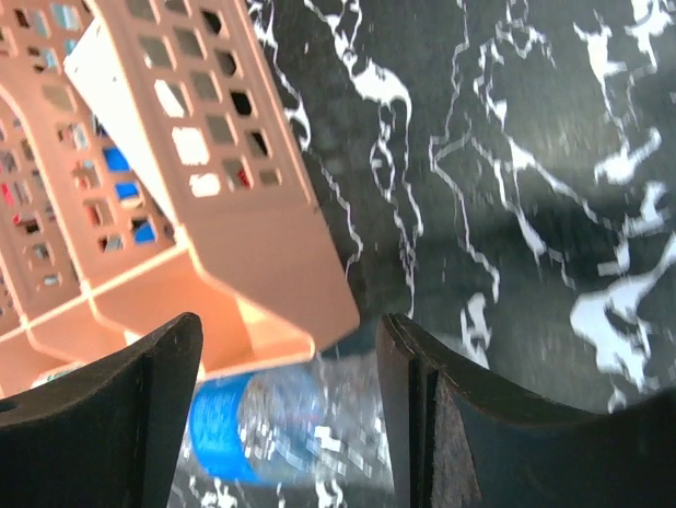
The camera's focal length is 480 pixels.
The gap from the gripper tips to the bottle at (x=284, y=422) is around 4 inches.
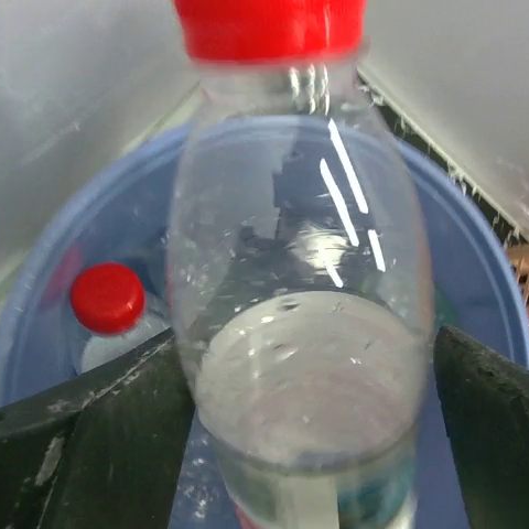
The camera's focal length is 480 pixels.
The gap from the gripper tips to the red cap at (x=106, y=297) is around 5 inches.
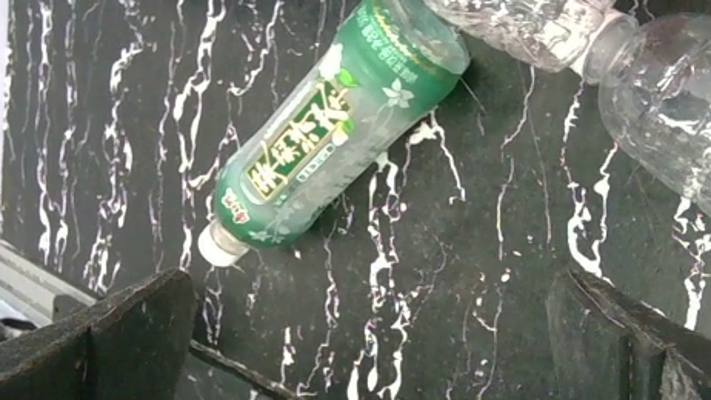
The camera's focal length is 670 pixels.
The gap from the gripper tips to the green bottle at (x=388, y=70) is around 8 inches.
